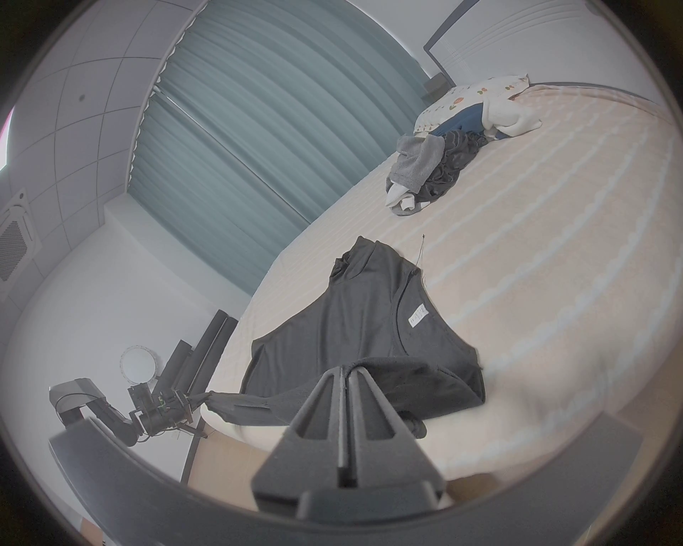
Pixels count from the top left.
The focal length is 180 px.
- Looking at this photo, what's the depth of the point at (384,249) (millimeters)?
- 374 millimeters.
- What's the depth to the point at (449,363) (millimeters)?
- 170 millimeters.
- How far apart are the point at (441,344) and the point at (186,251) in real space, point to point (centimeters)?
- 305.4 centimeters.
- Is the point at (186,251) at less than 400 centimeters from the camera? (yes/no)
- Yes.
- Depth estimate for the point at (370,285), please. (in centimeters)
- 37.5 centimeters.
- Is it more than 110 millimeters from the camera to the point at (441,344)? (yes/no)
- Yes.
